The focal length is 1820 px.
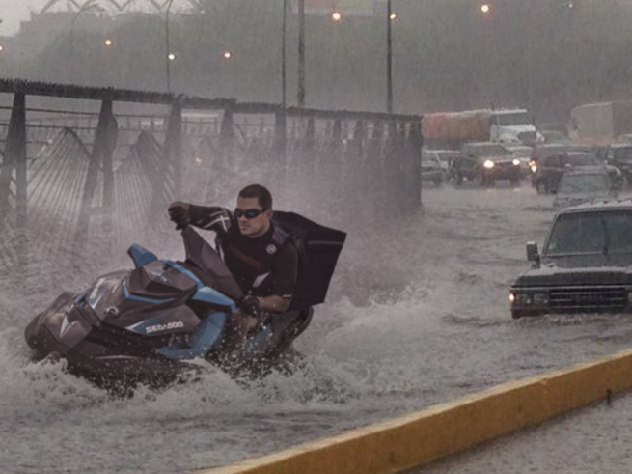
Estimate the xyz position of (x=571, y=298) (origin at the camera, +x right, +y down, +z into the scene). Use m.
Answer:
(2.60, 0.63, 18.45)

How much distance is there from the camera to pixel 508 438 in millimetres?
11095

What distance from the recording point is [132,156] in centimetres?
2279

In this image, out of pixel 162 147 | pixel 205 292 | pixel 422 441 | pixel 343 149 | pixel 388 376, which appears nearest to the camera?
pixel 422 441

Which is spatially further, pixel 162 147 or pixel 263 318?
pixel 162 147

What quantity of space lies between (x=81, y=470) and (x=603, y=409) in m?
4.15

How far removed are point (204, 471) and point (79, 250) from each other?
1190 cm

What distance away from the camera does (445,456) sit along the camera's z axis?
10.3m

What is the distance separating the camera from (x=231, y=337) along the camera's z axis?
12269 millimetres

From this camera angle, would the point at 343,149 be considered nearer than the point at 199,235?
No

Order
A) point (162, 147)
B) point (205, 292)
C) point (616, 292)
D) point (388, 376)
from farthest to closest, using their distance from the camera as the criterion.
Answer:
point (162, 147) → point (616, 292) → point (388, 376) → point (205, 292)

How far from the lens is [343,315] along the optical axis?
796 inches

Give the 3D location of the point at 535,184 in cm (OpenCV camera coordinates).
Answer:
(781, -185, 6433)

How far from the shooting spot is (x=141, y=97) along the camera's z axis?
75.6 feet

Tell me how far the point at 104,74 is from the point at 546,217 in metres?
28.5

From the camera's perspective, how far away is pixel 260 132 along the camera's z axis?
30057mm

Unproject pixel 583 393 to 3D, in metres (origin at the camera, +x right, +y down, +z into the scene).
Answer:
(1.86, 1.09, 12.61)

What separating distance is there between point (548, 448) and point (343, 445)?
1.93 meters

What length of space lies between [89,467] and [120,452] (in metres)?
0.51

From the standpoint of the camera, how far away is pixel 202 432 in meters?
11.2

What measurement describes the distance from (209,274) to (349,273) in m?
15.3

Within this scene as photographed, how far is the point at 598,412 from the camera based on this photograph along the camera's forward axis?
483 inches
